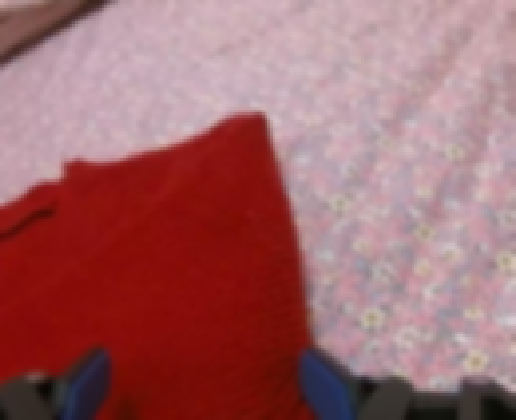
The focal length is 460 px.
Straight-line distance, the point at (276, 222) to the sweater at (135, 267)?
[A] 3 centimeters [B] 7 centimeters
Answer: [B]
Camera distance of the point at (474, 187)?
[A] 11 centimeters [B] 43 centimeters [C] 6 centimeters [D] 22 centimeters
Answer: [D]
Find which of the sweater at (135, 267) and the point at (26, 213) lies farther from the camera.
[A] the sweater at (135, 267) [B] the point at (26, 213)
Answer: [B]
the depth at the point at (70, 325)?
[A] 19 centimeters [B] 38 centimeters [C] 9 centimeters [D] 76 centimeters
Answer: [A]
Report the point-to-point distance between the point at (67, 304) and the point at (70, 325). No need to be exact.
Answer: 2 centimeters
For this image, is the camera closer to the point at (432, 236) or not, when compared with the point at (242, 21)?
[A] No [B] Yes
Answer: [B]
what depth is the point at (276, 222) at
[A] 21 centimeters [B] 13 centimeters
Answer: [A]
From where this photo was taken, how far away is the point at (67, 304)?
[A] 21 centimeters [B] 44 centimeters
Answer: [A]
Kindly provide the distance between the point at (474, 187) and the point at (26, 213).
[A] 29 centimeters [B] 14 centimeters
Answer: [A]
